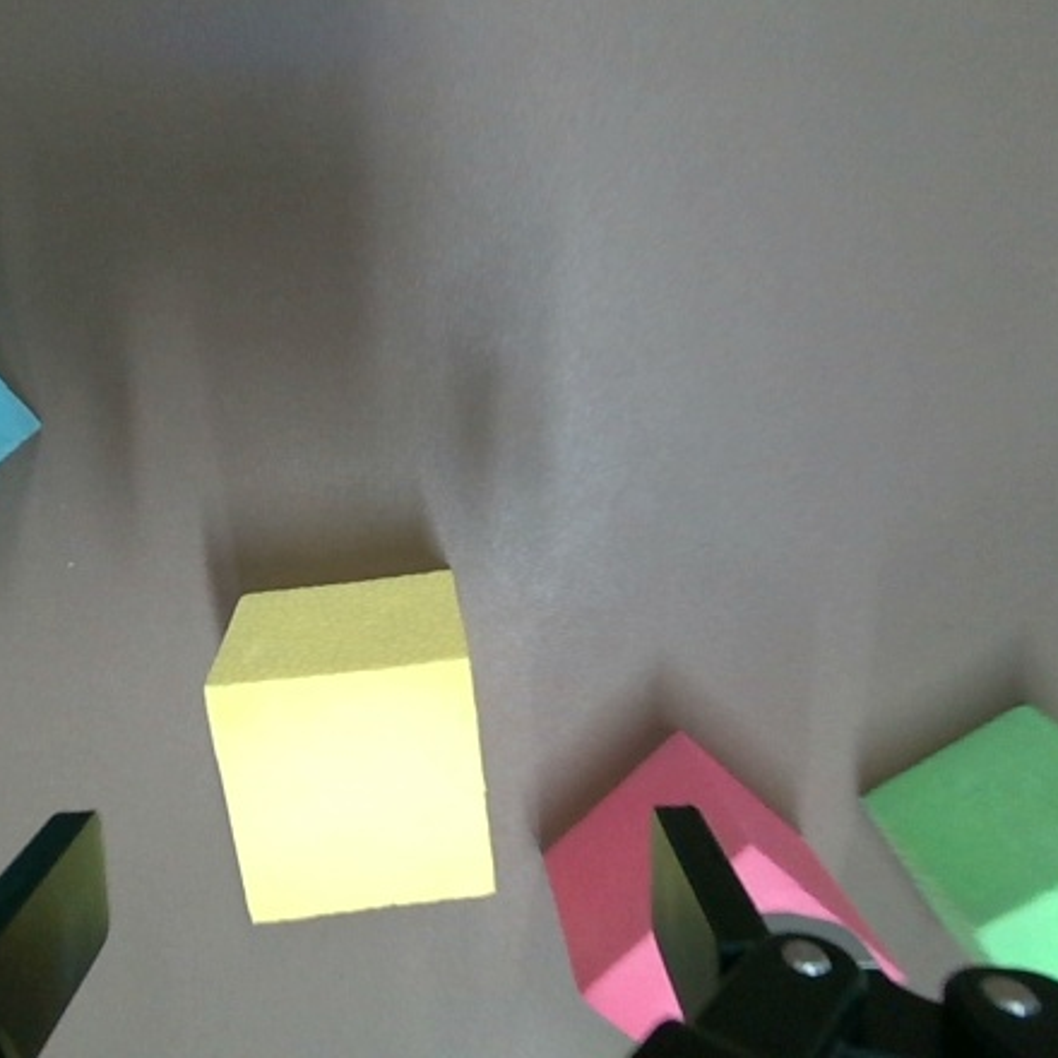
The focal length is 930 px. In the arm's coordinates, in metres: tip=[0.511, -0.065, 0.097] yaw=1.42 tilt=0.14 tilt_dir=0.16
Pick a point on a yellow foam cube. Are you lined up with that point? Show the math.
Yellow foam cube: pixel (342, 708)
Spot straight below the gripper: (381, 705)
Offset right in the picture ≈ -0.009 m
Offset up in the picture ≈ 0.000 m
Picture right, in the arm's axes = (cos(yaw), sin(yaw)) = (cos(1.42), sin(1.42)) = (0.150, 0.989)
Picture up, in the arm's axes = (-sin(yaw), cos(yaw)) = (-0.989, 0.150)
Move = offset right × picture right + offset up × picture up = -0.009 × (0.150, 0.989) + 0.000 × (-0.989, 0.150) = (-0.001, -0.009) m
Goal = tip + move = (0.511, -0.065) + (-0.001, -0.009) = (0.510, -0.074) m
Distance to move = √((-0.001)² + (-0.009)²) = 0.009 m
Lined up (within 0.02 m)? 0.009 < 0.02, so yes
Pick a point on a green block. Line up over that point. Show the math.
Green block: pixel (1051, 864)
Spot straight below the gripper: (381, 705)
Offset right in the picture ≈ 0.171 m
Offset up in the picture ≈ -0.057 m
Picture right, in the arm's axes = (cos(yaw), sin(yaw)) = (cos(1.42), sin(1.42)) = (0.150, 0.989)
Picture up, in the arm's axes = (-sin(yaw), cos(yaw)) = (-0.989, 0.150)
Move = offset right × picture right + offset up × picture up = 0.171 × (0.150, 0.989) + (-0.057) × (-0.989, 0.150) = (0.082, 0.161) m
Goal = tip + move = (0.511, -0.065) + (0.082, 0.161) = (0.593, 0.096) m
Distance to move = √(0.082² + 0.161²) = 0.181 m
Lined up before moving (within 0.02 m)? 0.181 ≥ 0.02, so no
